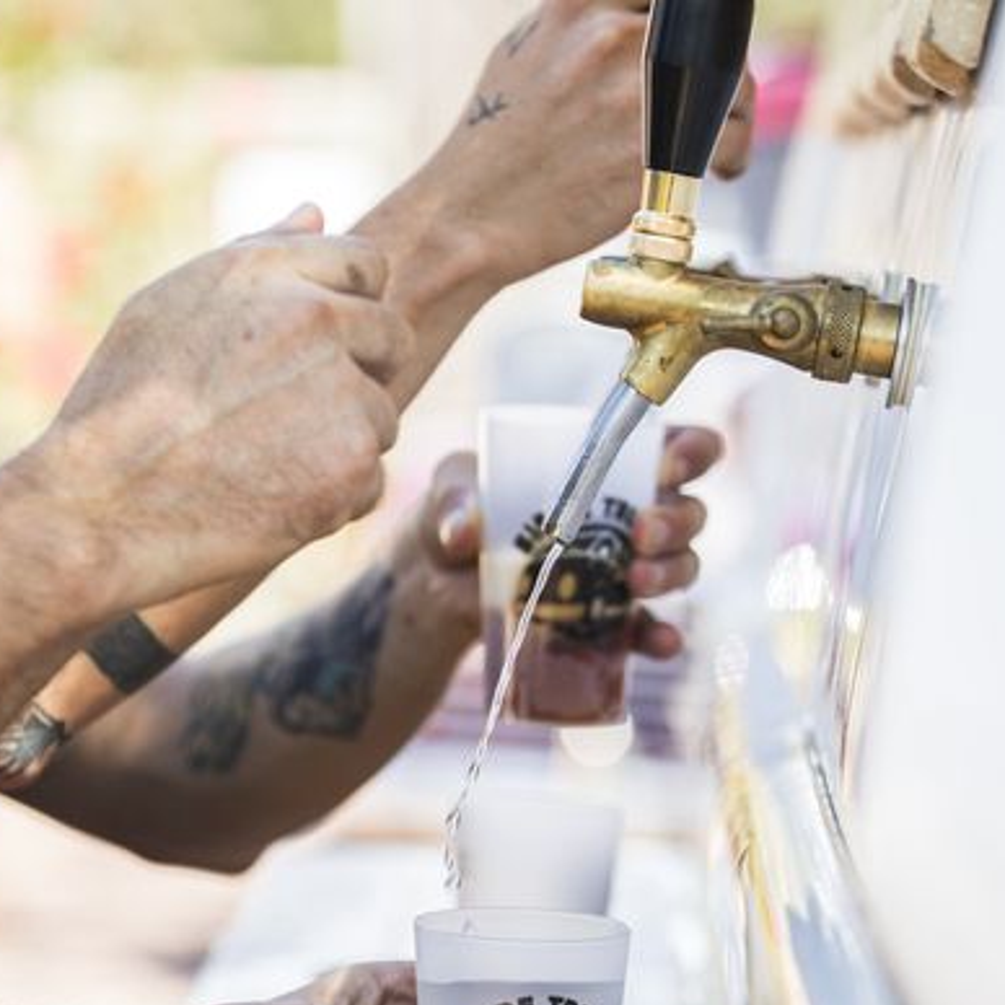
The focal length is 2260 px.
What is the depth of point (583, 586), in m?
2.113
